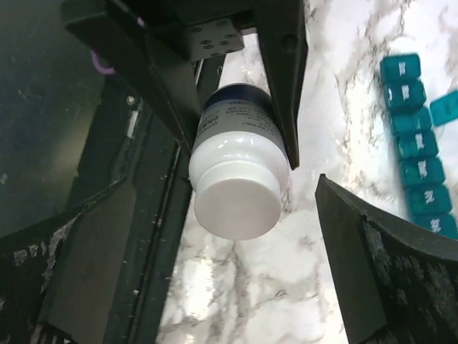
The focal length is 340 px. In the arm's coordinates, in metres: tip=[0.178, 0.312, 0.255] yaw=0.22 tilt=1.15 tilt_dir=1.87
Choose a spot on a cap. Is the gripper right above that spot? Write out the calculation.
Cap: at (238, 193)
Where the gripper would land: (224, 189)
Offset right in the image ≈ 0.007 m
Offset up in the image ≈ -0.003 m
Image right, in the arm's axes = (cos(yaw), sin(yaw)) = (cos(0.22), sin(0.22)) = (0.976, 0.218)
Image up, in the arm's axes = (-sin(yaw), cos(yaw)) = (-0.218, 0.976)
Move = offset right × image right + offset up × image up = 0.007 × (0.976, 0.218) + (-0.003) × (-0.218, 0.976) = (0.007, -0.001) m
Goal = tip + move = (0.178, 0.312) + (0.007, -0.001) = (0.185, 0.311) m
Length of the move = √(0.007² + (-0.001)²) = 0.007 m
Lined up (within 0.02 m)? 0.007 < 0.02, so yes
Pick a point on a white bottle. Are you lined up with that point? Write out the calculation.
White bottle: at (238, 168)
Where the gripper would land: (224, 189)
Offset right in the image ≈ 0.008 m
Offset up in the image ≈ 0.007 m
Image right, in the arm's axes = (cos(yaw), sin(yaw)) = (cos(0.22), sin(0.22)) = (0.976, 0.218)
Image up, in the arm's axes = (-sin(yaw), cos(yaw)) = (-0.218, 0.976)
Move = offset right × image right + offset up × image up = 0.008 × (0.976, 0.218) + 0.007 × (-0.218, 0.976) = (0.006, 0.009) m
Goal = tip + move = (0.178, 0.312) + (0.006, 0.009) = (0.184, 0.321) m
Length of the move = √(0.006² + 0.009²) = 0.011 m
Lined up (within 0.02 m)? 0.011 < 0.02, so yes
